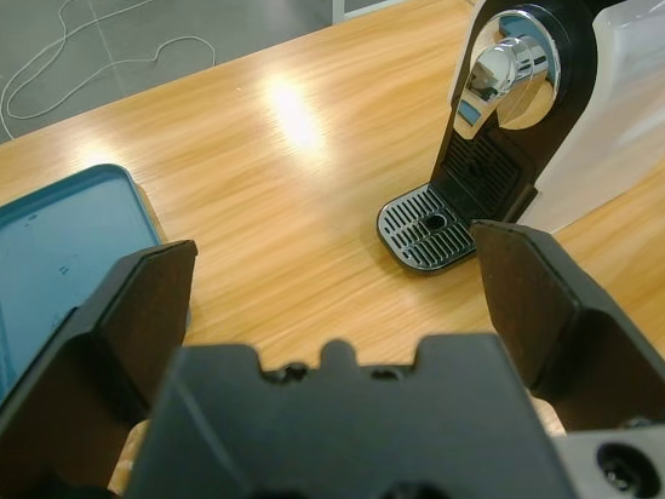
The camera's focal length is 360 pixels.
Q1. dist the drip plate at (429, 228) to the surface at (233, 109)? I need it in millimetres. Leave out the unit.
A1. 288

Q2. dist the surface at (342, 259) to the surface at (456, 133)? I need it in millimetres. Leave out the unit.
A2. 146

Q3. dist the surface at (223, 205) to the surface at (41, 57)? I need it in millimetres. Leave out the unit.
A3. 2075

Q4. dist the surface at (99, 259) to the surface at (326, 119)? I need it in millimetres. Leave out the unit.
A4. 292

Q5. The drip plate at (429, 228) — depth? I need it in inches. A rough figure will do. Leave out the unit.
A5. 13

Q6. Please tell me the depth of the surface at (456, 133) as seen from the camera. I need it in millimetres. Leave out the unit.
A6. 290

